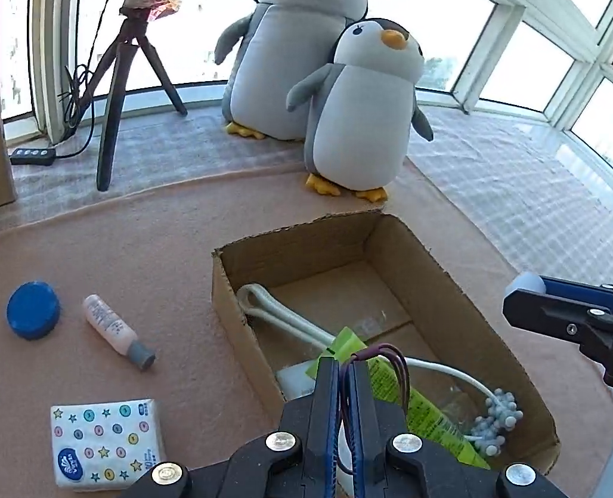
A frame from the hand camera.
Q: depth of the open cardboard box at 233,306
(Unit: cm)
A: Looks like 23.0 centimeters.
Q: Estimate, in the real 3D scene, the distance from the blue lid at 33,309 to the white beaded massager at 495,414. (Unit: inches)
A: About 14.4 inches apart.
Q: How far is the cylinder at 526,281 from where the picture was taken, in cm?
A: Estimated at 16.2 centimeters.
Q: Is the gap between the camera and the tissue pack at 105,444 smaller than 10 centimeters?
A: no
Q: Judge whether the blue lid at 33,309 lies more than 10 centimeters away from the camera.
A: yes
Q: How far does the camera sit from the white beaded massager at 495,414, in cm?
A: Around 22.2 centimeters.
